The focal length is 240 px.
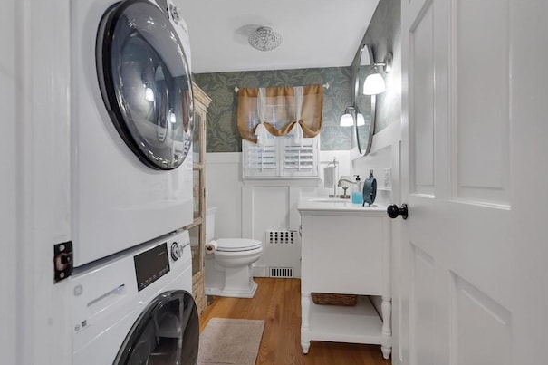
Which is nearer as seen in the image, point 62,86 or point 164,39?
point 62,86

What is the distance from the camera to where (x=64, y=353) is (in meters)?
0.44

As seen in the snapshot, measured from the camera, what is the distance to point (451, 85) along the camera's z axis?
55cm

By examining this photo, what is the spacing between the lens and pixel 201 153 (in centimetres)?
207

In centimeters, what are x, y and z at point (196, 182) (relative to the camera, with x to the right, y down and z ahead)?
(-66, 0, 205)

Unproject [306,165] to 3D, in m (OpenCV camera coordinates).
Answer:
(0.37, -0.19, 2.69)

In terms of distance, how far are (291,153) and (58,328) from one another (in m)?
2.43

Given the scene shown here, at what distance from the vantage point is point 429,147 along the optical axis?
26.9 inches

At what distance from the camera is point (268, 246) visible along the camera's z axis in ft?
8.86

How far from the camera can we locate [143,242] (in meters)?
0.69

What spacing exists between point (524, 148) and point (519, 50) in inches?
5.9

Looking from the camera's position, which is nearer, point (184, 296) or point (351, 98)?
point (184, 296)

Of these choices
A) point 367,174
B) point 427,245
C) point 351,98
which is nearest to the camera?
point 427,245

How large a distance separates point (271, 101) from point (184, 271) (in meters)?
2.23

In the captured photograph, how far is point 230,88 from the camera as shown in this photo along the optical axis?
9.37 ft

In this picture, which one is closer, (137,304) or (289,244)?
(137,304)

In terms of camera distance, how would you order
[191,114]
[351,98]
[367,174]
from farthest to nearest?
[351,98], [367,174], [191,114]

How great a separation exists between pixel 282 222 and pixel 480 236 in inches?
91.6

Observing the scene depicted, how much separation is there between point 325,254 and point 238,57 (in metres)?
2.17

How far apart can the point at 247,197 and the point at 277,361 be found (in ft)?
5.42

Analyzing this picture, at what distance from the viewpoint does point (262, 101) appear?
273 cm

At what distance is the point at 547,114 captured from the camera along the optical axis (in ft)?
1.02

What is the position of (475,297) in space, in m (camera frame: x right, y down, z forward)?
(0.40, 0.23, 0.47)
